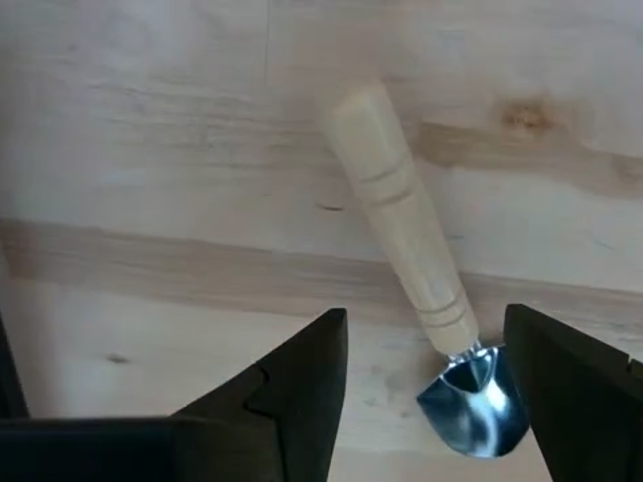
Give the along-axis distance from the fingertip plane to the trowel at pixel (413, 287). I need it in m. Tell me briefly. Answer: To be level with the trowel at pixel (413, 287), the gripper must still advance 0.028 m.
